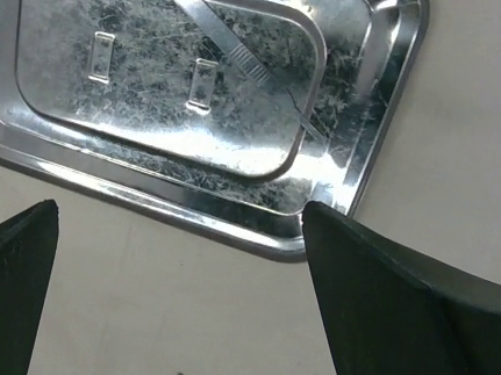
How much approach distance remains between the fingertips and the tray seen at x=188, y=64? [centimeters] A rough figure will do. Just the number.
11
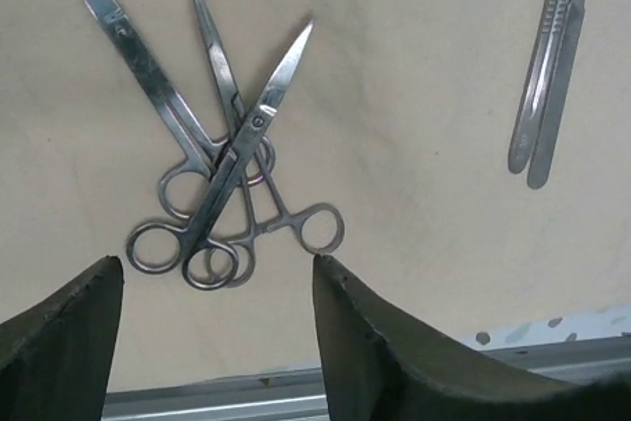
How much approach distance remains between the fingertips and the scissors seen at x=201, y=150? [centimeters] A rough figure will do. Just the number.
8
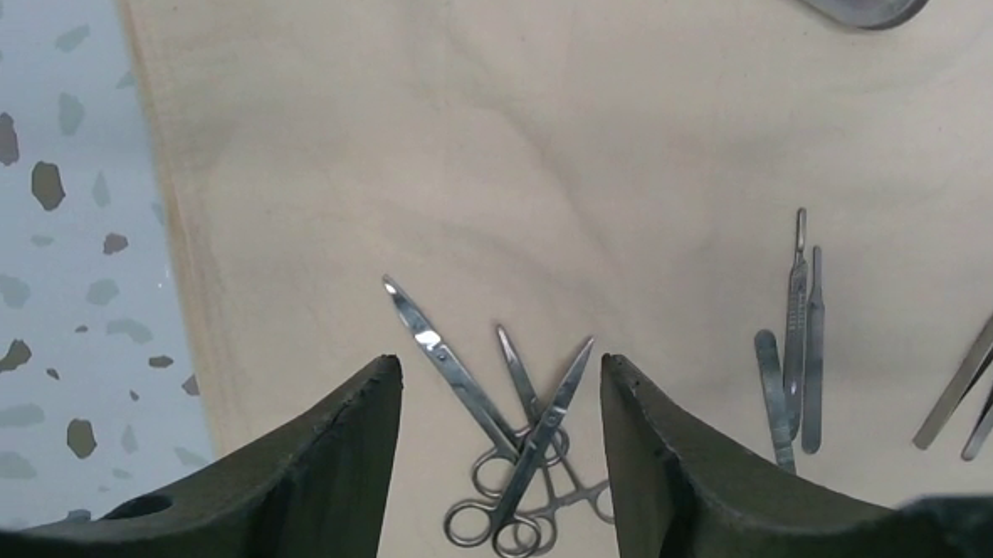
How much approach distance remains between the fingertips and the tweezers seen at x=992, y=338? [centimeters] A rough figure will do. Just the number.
14
